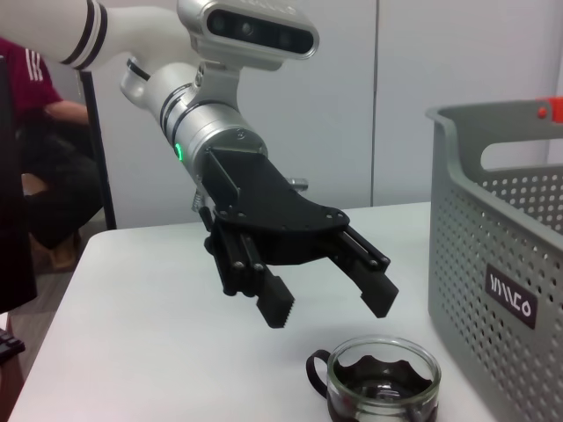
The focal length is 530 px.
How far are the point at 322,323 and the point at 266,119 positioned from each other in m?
0.369

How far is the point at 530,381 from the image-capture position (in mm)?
330

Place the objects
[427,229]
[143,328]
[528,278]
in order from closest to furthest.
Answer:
[528,278], [143,328], [427,229]

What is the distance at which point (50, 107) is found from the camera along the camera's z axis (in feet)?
6.689

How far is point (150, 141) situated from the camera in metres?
0.769

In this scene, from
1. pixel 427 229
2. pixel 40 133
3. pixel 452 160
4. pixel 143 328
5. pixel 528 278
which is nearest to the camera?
pixel 528 278

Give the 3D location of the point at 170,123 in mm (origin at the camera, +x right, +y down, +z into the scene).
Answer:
(-100, -78, 457)

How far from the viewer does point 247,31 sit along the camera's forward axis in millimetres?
393

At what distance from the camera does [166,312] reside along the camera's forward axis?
0.525 meters

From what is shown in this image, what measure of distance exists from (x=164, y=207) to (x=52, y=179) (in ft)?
5.032

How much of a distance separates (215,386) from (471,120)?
0.311 m

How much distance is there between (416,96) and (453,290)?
1.379 feet

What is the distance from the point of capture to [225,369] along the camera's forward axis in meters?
0.438

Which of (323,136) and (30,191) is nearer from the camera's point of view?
(323,136)

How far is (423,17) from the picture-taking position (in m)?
0.740

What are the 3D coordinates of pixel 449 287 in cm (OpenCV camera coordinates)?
(13.3, 6.1, 44.0)

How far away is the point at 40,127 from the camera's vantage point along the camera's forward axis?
2065mm

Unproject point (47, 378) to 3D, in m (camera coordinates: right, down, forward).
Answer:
(-0.195, 0.134, 0.437)

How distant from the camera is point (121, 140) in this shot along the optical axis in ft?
2.515

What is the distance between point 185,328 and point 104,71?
16.31 inches

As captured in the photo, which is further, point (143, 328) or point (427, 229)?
point (427, 229)

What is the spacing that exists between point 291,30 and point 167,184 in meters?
0.440

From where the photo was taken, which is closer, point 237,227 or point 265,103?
point 237,227
